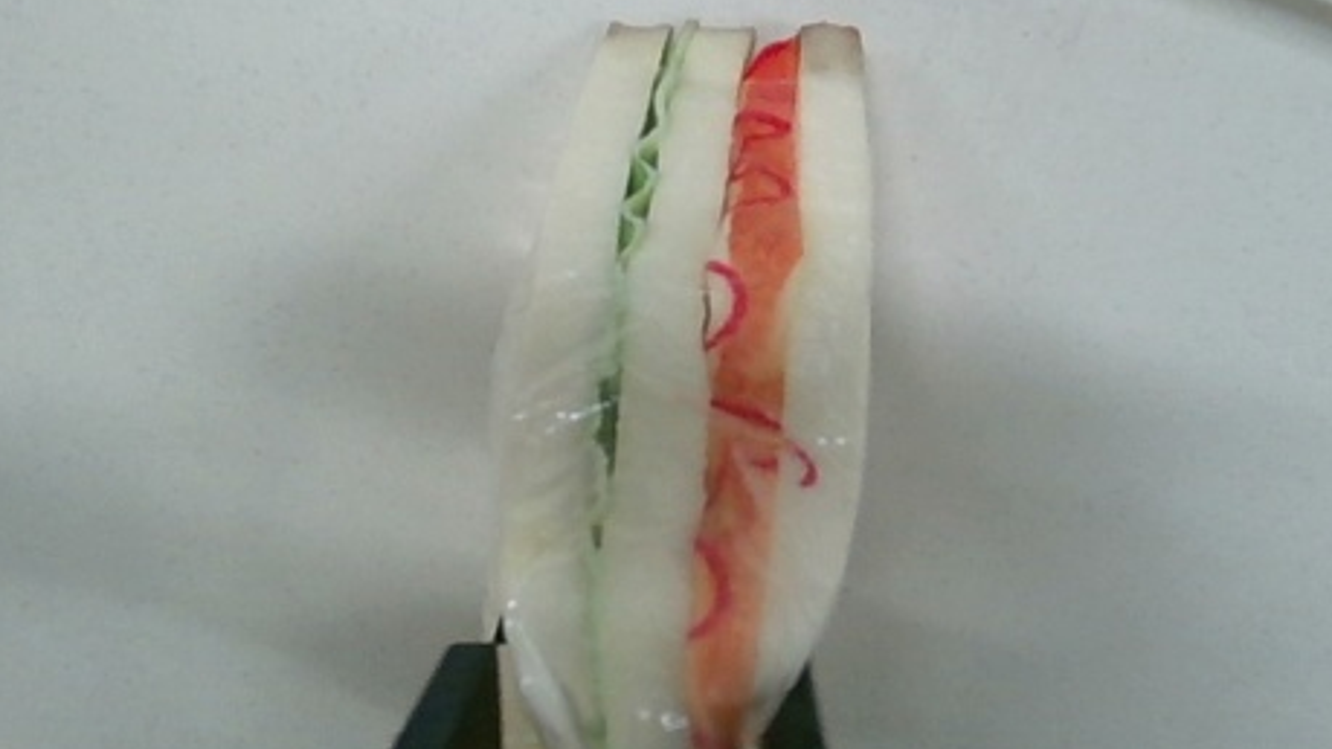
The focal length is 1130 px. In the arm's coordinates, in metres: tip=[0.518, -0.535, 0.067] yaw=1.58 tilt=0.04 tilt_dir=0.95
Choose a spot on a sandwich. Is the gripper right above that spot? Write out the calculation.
Sandwich: at (683, 410)
Going straight down, the gripper lands at: (632, 700)
Gap right in the picture ~ 0.008 m
Gap up in the picture ~ 0.045 m
Picture right, in the arm's axes = (cos(yaw), sin(yaw)) = (cos(1.58), sin(1.58)) = (-0.009, 1.000)
Picture up, in the arm's axes = (-sin(yaw), cos(yaw)) = (-1.000, -0.009)
Move = gap right * picture right + gap up * picture up = 0.008 * (-0.009, 1.000) + 0.045 * (-1.000, -0.009) = (-0.045, 0.008) m
New position = tip + move = (0.518, -0.535) + (-0.045, 0.008) = (0.473, -0.527) m
Distance to move = sqrt((-0.045)**2 + 0.008**2) = 0.046 m
Lined up (within 0.02 m)? 0.046 >= 0.02, so no
